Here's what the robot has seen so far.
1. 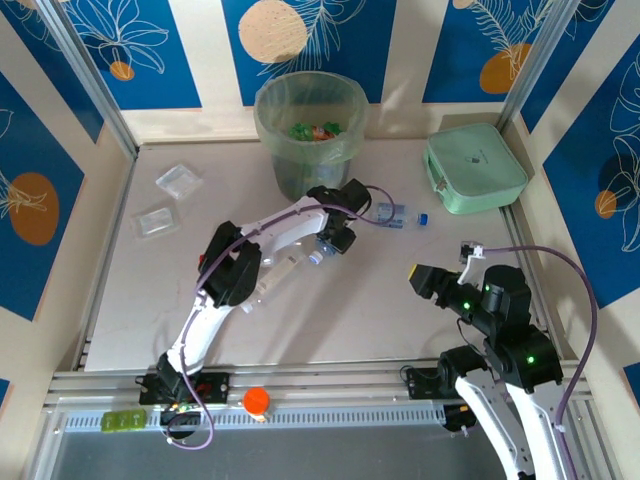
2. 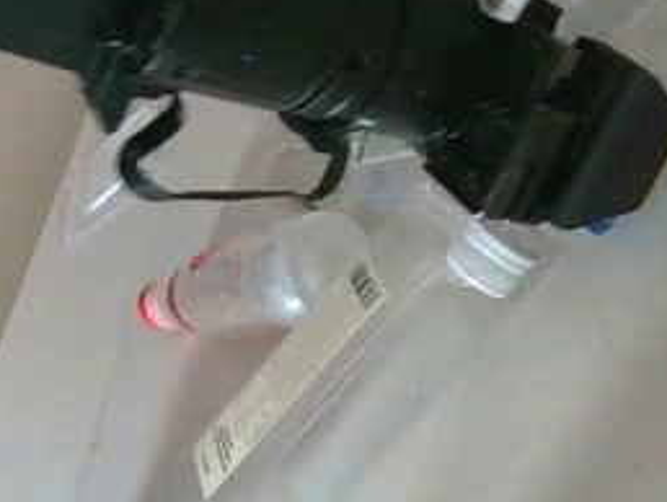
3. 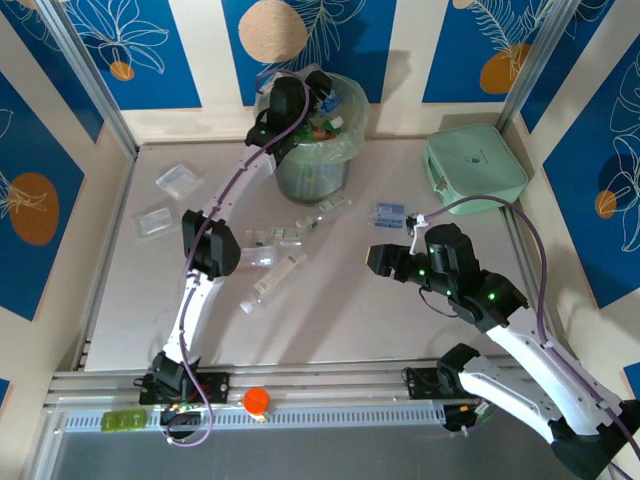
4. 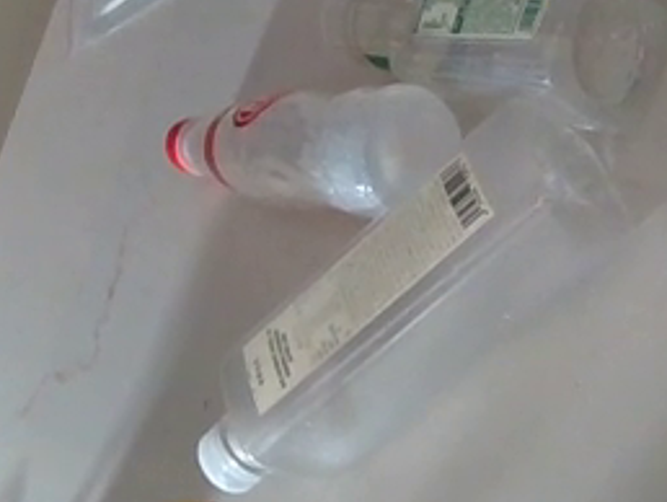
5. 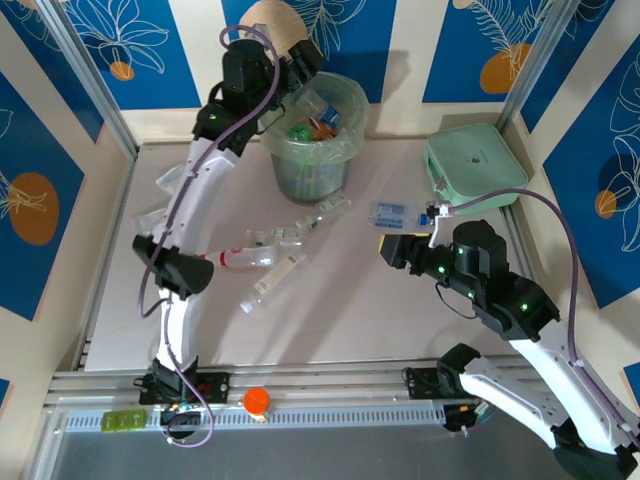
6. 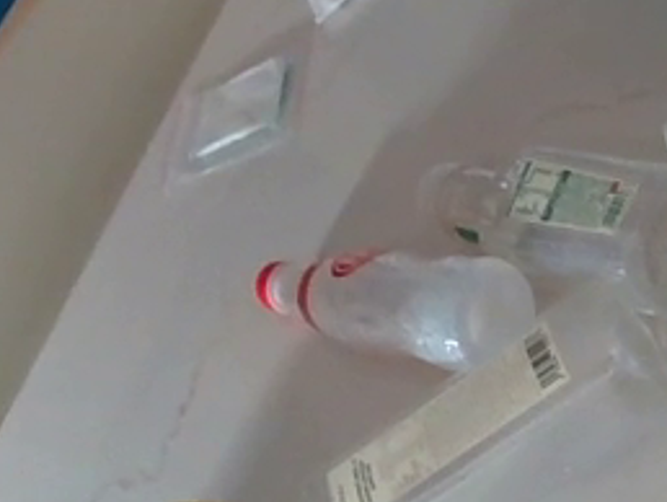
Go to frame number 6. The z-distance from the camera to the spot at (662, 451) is 42 centimetres.
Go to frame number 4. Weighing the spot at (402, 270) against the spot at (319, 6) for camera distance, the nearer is the spot at (402, 270).
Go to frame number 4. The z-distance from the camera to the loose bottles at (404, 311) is 37 centimetres.
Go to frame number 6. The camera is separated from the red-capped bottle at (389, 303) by 50 centimetres.
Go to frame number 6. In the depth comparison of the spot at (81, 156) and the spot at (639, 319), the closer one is the spot at (639, 319).
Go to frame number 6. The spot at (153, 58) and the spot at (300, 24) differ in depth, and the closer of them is the spot at (300, 24).
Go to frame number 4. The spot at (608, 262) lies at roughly 37 centimetres from the camera.
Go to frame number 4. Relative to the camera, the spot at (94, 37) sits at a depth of 73 centimetres.
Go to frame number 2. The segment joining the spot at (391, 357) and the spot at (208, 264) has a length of 14 centimetres.
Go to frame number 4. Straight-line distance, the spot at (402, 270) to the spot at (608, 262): 8 centimetres.
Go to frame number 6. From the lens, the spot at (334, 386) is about 58 centimetres away.
